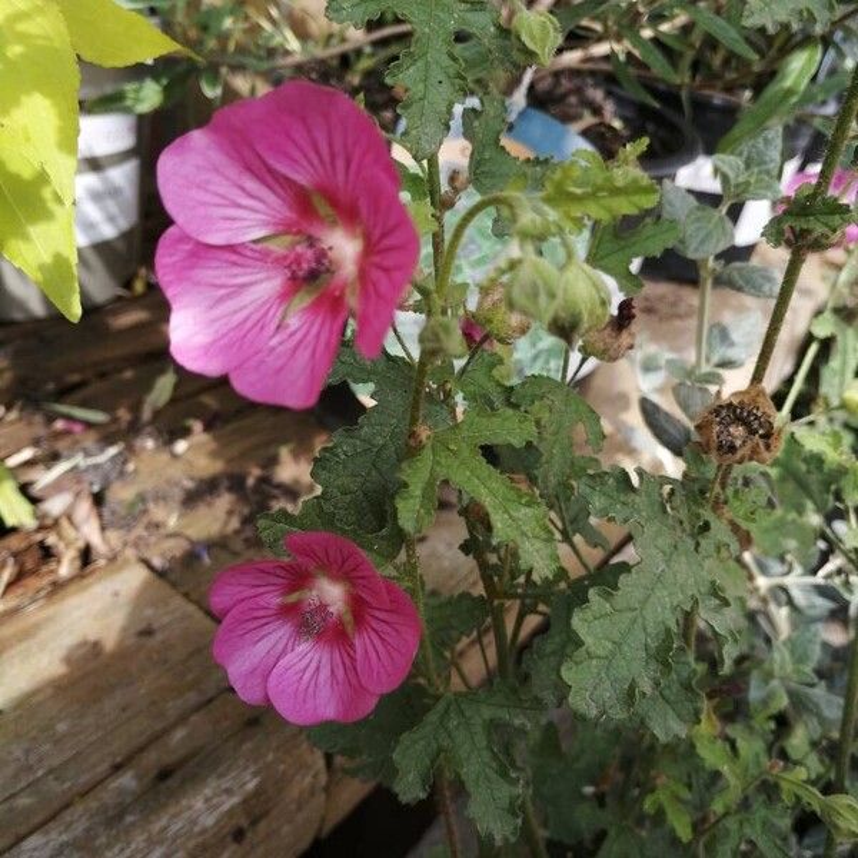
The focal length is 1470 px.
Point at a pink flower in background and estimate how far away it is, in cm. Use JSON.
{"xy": [282, 242], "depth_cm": 25.2}
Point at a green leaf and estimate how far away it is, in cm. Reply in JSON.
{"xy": [645, 592], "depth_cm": 26.9}
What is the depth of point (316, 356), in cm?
23.1
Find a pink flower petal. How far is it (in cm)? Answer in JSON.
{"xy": [383, 266], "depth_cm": 22.2}
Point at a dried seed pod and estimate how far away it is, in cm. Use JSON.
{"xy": [741, 428], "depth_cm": 27.6}
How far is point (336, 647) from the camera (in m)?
0.28
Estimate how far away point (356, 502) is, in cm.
25.6
